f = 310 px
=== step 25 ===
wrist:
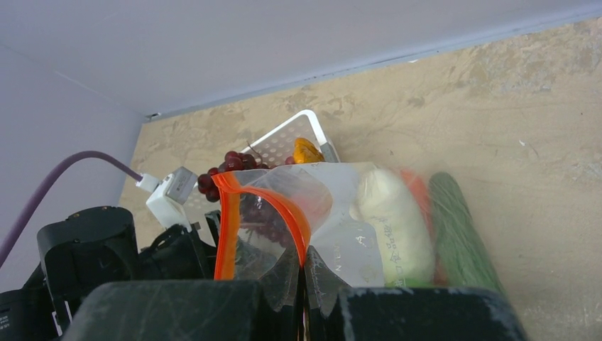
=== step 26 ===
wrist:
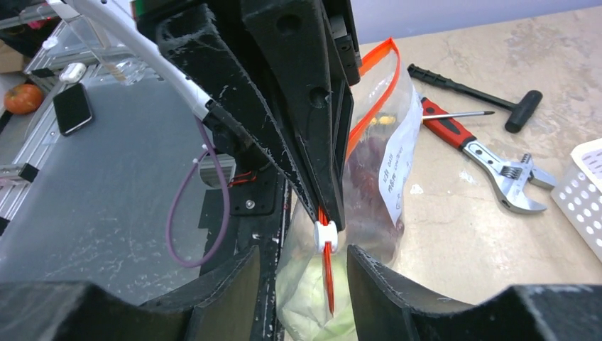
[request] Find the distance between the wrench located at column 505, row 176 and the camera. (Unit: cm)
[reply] 39.7 cm
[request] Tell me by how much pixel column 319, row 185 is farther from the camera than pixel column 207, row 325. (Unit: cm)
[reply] 8.1 cm
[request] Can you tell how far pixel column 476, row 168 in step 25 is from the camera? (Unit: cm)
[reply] 35.3 cm
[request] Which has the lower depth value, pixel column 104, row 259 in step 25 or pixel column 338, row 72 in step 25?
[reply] pixel column 104, row 259 in step 25
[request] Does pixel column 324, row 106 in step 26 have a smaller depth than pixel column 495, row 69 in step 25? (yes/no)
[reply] yes
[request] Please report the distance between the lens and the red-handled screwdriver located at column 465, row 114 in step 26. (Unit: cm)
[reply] 45.2 cm
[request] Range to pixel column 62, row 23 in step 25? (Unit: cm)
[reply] 51.1 cm
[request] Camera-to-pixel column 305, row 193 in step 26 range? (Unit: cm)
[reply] 14.9 cm
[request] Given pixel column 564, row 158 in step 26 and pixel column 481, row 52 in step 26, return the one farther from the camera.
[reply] pixel column 481, row 52 in step 26
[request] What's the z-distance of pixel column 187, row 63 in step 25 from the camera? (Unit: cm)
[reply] 57.2 cm
